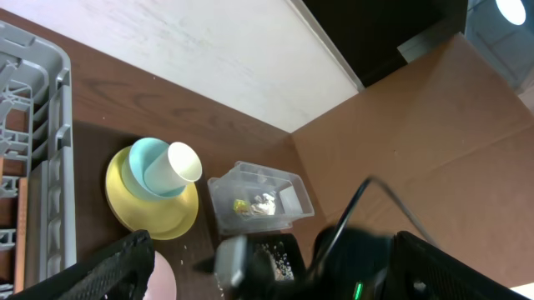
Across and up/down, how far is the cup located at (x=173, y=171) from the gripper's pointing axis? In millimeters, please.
To center the cup located at (x=173, y=171) on the tool axis, the gripper moves 159 millimeters to the left and 156 millimeters down.
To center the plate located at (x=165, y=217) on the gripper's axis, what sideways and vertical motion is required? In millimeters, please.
You'd move 189 millimeters to the left and 254 millimeters down.
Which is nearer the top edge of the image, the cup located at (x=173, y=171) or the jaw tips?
The cup located at (x=173, y=171) is nearer the top of the image than the jaw tips.
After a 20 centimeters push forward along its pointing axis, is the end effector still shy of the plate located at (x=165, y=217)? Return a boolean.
True
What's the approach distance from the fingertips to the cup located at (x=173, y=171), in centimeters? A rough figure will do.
32 centimeters ahead.
